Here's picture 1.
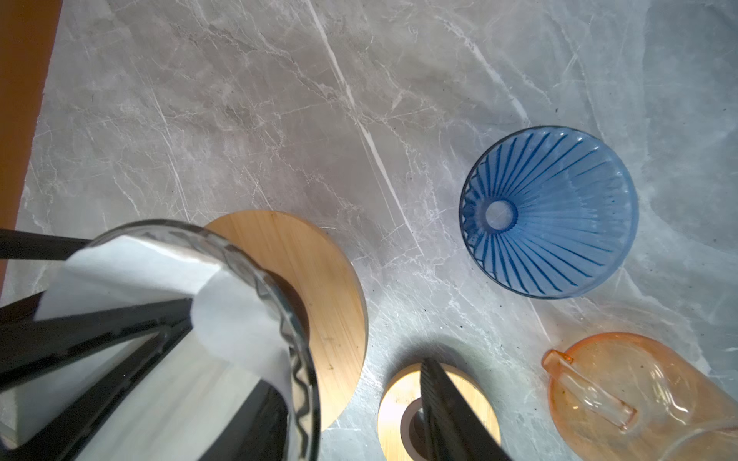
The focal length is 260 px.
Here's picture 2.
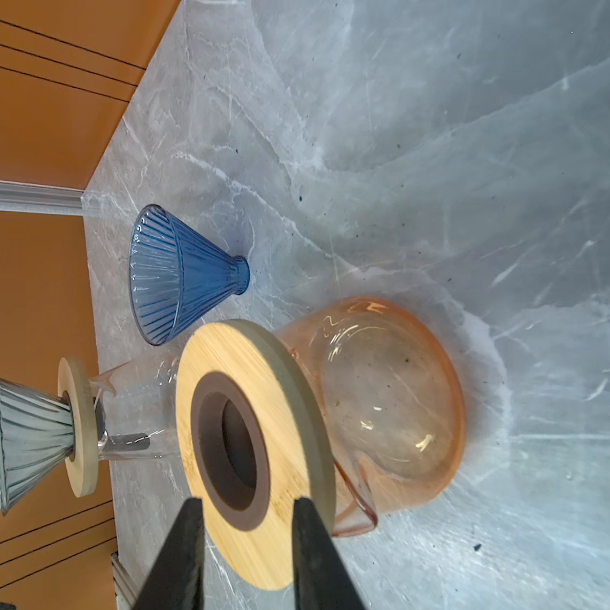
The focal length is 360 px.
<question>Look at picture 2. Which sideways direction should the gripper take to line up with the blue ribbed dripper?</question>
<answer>left</answer>
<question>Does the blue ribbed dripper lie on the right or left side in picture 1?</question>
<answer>right</answer>
